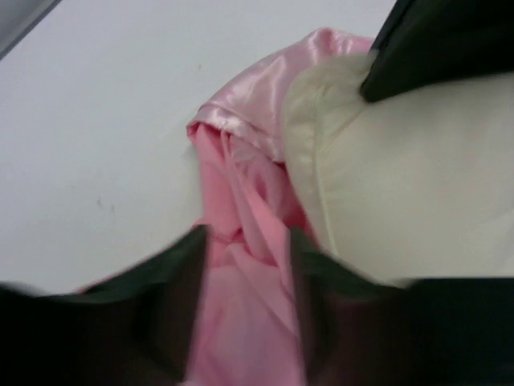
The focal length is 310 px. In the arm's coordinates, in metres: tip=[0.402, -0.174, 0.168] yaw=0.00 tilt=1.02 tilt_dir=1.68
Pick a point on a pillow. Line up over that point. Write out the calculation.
Pillow: at (402, 180)
Spot straight below the gripper: (272, 229)
Error right in the image ≈ 0.109 m
Error up in the image ≈ 0.041 m
Image right, in the arm's axes = (cos(yaw), sin(yaw)) = (cos(0.00), sin(0.00)) = (1.000, 0.000)
Image up, in the arm's axes = (-sin(yaw), cos(yaw)) = (0.000, 1.000)
Move = error right * image right + error up * image up = 0.109 * (1.000, 0.000) + 0.041 * (0.000, 1.000) = (0.109, 0.041) m
New position = tip + move = (0.402, -0.174) + (0.109, 0.041) = (0.511, -0.133) m
Distance to move = sqrt(0.109^2 + 0.041^2) = 0.116 m
Lined up to begin with (within 0.02 m)? 0.116 >= 0.02, so no
